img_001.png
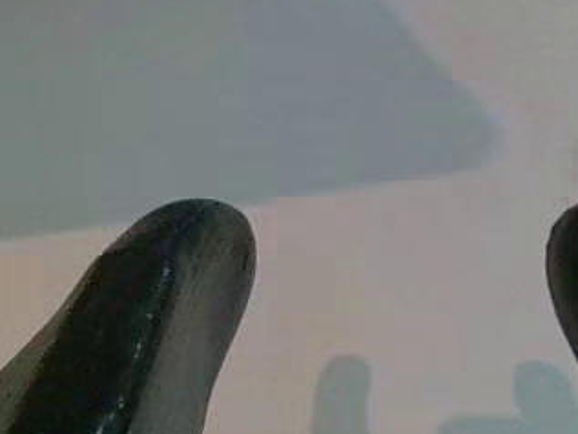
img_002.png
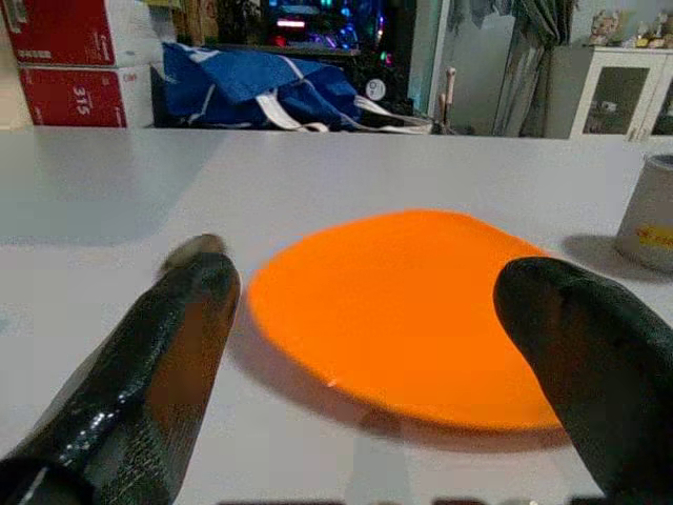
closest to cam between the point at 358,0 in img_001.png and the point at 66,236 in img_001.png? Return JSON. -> {"value": "point at 66,236 in img_001.png"}
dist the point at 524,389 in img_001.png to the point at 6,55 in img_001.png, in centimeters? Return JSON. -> {"value_cm": 29.8}
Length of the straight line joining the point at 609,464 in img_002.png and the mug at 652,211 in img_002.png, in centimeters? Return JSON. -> {"value_cm": 33.6}
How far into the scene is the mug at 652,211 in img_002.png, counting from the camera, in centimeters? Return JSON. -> {"value_cm": 33.2}
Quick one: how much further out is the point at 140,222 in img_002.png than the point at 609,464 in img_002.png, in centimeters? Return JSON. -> {"value_cm": 30.4}
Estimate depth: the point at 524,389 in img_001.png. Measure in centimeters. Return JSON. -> {"value_cm": 22.2}
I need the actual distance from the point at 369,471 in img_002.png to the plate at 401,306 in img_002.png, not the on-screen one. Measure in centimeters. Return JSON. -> {"value_cm": 11.4}
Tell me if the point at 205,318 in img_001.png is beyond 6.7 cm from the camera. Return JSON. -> {"value": true}
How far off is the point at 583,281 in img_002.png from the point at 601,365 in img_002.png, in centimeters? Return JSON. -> {"value_cm": 1.6}
